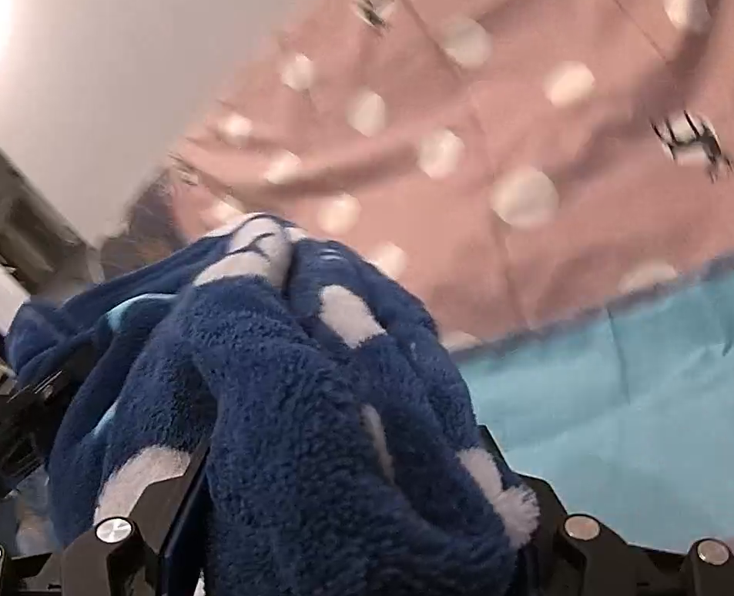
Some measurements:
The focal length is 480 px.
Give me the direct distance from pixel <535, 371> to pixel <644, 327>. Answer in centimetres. 10.6 centimetres
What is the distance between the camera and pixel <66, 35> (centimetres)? 102.0 centimetres
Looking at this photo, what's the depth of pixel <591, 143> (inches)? 17.9 inches
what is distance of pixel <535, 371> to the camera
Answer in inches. 15.8 inches
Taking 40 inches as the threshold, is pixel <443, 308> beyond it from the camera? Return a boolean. False
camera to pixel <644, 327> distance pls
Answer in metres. 0.346 metres
